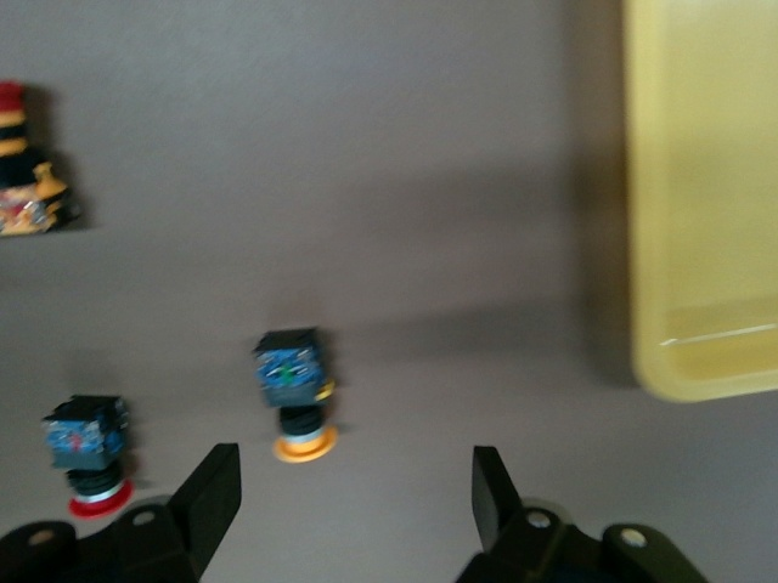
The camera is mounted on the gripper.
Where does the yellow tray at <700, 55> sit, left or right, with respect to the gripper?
right
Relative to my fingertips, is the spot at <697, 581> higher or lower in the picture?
lower
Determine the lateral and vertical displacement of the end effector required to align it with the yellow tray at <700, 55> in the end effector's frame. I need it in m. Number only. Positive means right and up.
0.165, 0.169
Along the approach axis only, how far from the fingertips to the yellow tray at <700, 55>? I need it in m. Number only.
0.087
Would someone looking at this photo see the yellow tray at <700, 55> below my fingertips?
no
